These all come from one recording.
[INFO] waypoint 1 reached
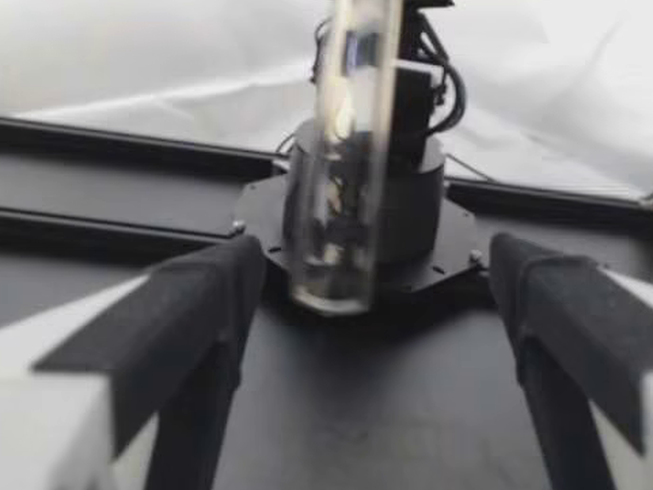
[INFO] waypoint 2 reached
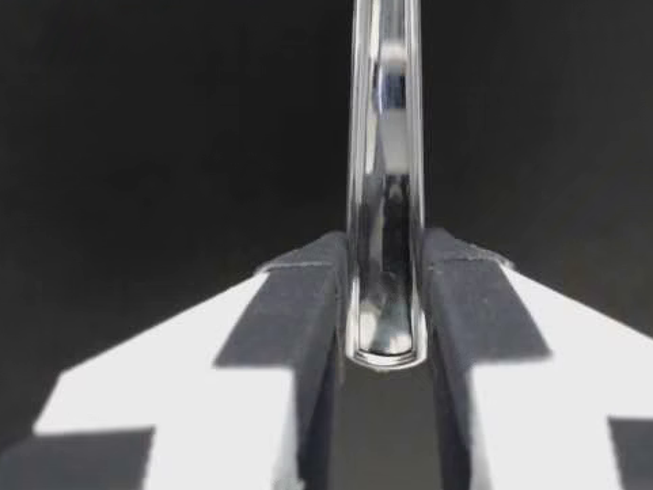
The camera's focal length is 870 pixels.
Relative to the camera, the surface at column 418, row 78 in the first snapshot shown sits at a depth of 21.5 inches.
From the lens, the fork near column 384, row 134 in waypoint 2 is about 5.5 inches away.
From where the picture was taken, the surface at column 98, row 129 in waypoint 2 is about 7.4 inches away.
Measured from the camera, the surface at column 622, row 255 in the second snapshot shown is 8.2 inches away.
